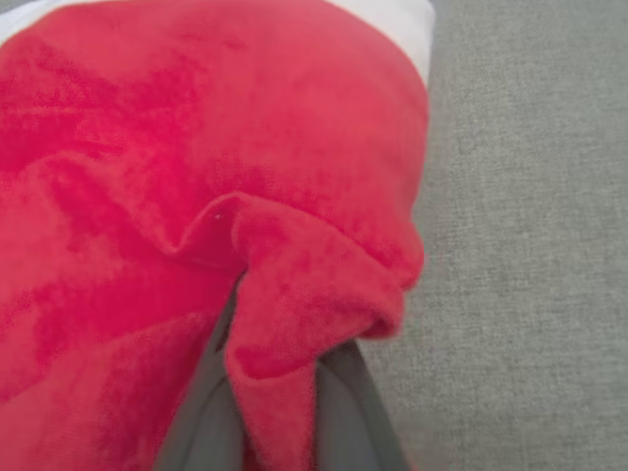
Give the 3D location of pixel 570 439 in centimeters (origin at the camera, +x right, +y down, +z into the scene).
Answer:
(6.8, 5.5, 12.8)

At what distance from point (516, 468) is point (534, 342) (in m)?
0.034

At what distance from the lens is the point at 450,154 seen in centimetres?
15.4

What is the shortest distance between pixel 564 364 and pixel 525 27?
11.6 cm

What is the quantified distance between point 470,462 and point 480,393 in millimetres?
18

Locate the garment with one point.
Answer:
[123, 220]

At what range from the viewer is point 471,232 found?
0.473ft

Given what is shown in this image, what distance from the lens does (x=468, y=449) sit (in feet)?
0.422

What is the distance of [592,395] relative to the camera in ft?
0.428

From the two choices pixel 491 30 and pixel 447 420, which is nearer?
pixel 447 420

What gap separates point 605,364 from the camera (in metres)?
0.133

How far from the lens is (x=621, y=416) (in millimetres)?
129

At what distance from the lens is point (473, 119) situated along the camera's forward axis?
15.8 cm

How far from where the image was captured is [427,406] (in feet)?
0.431

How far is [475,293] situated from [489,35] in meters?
0.095

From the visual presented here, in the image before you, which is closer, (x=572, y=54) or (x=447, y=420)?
(x=447, y=420)

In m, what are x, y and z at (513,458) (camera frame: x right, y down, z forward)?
(0.053, 0.060, 0.127)
